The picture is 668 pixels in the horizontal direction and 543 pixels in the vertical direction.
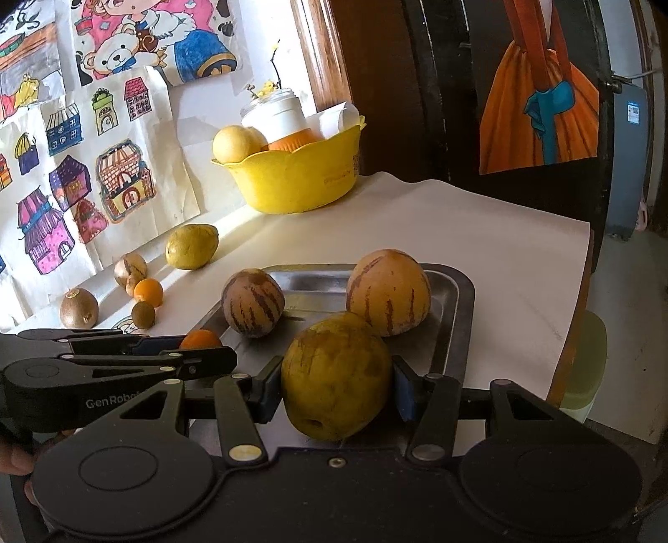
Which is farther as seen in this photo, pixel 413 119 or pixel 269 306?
pixel 413 119

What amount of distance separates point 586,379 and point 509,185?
0.52 metres

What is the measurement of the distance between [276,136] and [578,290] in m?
0.36

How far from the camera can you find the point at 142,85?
0.996 feet

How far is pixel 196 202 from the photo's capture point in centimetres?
43.4

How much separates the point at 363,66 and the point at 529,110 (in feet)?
1.57

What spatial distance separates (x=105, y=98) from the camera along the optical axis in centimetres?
27.1

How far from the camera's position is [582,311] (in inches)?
7.14

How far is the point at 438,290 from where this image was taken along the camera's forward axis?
0.669 ft

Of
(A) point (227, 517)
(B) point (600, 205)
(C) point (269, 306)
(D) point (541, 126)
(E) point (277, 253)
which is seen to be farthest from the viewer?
(B) point (600, 205)

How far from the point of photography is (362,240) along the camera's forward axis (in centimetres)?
31.7

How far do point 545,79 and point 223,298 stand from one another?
89.3 cm

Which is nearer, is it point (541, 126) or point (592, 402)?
point (592, 402)

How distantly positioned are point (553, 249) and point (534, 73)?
650 mm

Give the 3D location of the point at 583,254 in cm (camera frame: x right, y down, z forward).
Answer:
(22.7, -3.1, 22.2)

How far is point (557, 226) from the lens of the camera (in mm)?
265

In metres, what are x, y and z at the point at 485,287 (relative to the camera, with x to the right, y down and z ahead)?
(0.113, -0.001, 0.221)

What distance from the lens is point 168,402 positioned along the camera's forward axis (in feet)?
0.24

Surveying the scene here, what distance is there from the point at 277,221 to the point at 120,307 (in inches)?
9.24

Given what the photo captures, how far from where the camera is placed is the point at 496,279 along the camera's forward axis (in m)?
0.23

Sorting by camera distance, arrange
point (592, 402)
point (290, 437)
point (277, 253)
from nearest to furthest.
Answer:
point (290, 437)
point (277, 253)
point (592, 402)

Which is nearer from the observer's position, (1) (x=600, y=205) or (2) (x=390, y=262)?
(2) (x=390, y=262)

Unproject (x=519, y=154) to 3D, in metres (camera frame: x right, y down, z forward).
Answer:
(0.462, -0.340, 0.642)
